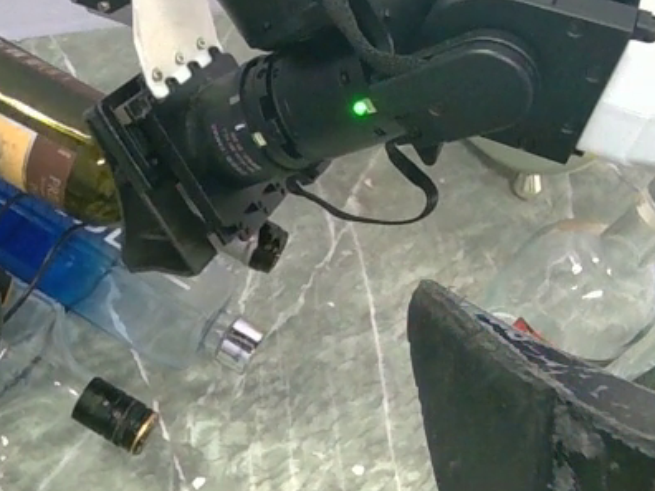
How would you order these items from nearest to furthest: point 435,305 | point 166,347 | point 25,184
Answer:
1. point 435,305
2. point 25,184
3. point 166,347

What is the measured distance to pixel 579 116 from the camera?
25.2cm

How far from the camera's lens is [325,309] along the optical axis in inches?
22.74

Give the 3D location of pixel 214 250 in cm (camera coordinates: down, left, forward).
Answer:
(0.3, 5.9, 36.7)

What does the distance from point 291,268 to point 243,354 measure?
13.6 cm

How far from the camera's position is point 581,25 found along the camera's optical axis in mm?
232

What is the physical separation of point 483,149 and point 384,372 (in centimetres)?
26.3

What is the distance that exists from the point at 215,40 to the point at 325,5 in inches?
3.21

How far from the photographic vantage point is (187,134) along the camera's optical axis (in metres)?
0.32

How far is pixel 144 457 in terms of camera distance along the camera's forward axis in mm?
470

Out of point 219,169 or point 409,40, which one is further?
point 219,169

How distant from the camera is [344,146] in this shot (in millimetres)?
292

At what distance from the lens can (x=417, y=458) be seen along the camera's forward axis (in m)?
0.53

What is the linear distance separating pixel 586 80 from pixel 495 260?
429 millimetres

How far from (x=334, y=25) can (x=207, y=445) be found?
1.062 ft

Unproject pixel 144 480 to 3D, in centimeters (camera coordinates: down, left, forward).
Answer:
(15.3, 11.9, 46.2)

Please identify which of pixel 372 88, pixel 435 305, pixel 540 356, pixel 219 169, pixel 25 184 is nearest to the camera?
pixel 540 356

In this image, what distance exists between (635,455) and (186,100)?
27.1 centimetres

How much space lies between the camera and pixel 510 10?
0.780 ft

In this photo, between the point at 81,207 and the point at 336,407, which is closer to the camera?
the point at 81,207

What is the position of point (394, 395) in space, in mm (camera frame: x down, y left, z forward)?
(112, -48, 553)

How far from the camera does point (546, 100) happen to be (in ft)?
0.83

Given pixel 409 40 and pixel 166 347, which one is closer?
pixel 409 40
